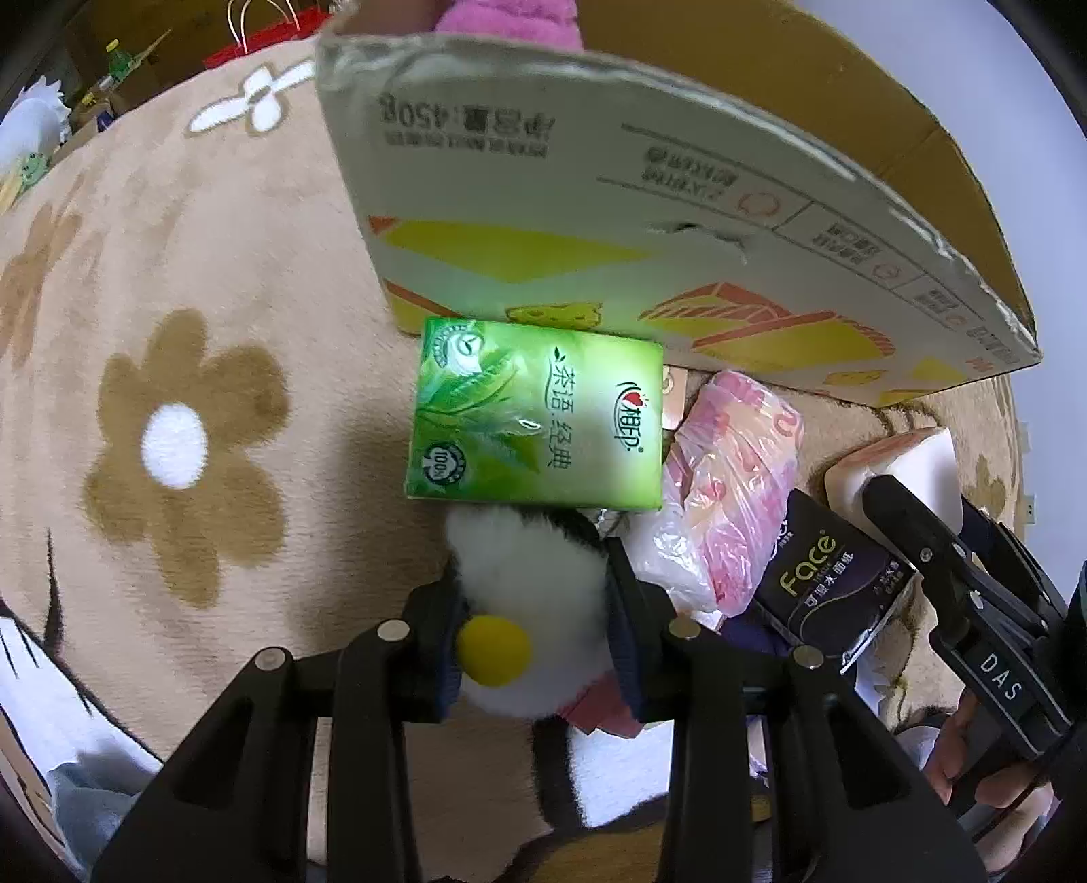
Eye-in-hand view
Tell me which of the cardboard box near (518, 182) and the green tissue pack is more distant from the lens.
the green tissue pack

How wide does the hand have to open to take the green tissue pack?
6.9 cm

